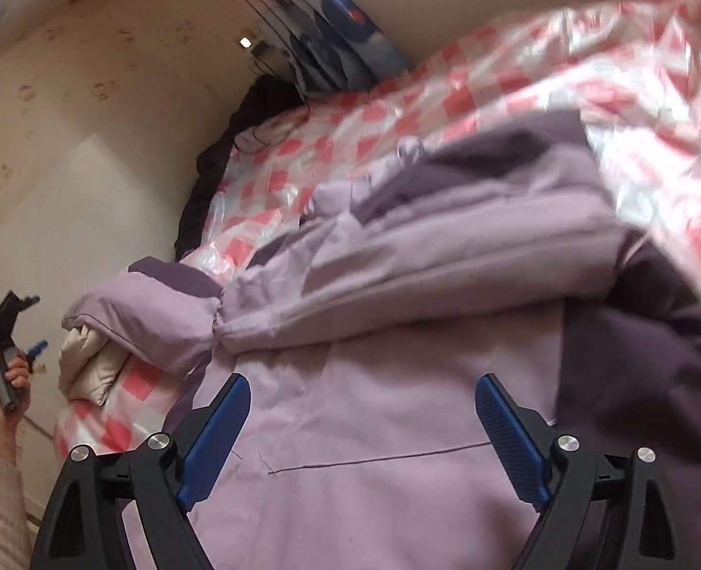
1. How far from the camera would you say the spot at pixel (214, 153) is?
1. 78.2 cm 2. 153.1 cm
1
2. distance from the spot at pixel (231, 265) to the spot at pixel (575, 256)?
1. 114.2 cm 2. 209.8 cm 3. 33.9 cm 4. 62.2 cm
4
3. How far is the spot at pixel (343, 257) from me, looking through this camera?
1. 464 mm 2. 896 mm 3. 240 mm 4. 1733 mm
3
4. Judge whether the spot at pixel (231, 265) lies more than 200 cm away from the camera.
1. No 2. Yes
1
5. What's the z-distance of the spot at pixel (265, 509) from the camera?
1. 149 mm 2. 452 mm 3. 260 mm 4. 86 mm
1
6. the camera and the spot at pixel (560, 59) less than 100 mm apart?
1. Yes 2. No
2
